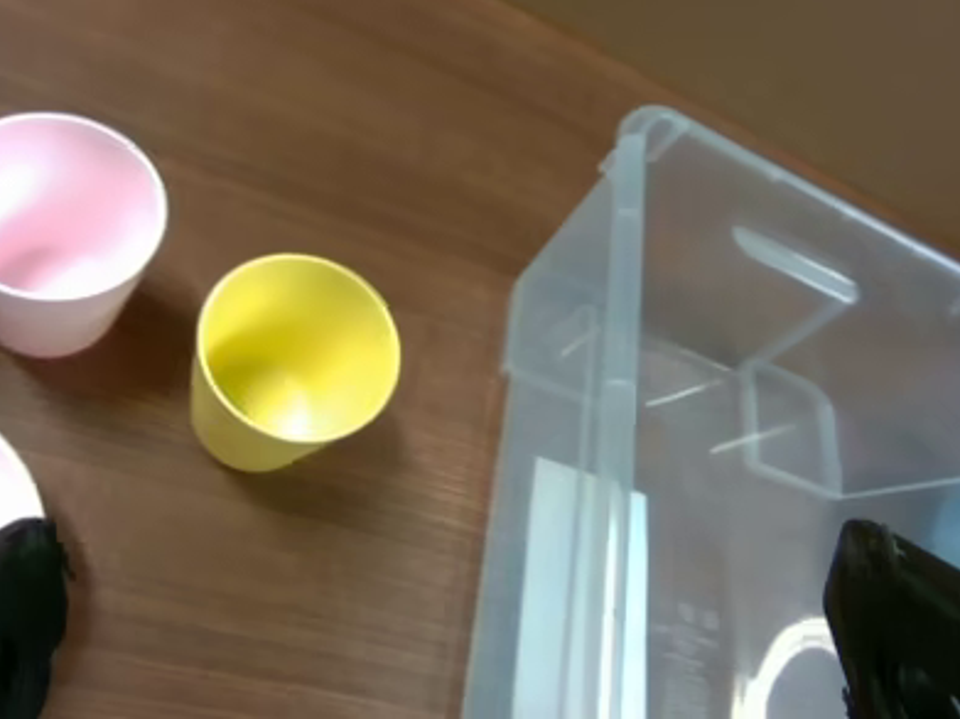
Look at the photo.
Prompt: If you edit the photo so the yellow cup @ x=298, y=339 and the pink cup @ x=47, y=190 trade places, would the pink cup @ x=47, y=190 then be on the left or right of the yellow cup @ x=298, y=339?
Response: right

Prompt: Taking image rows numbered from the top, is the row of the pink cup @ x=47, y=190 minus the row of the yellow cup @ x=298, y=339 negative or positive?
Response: negative

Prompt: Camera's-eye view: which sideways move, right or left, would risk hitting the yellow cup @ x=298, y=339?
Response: left

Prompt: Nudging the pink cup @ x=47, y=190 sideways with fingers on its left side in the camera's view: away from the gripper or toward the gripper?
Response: toward the gripper

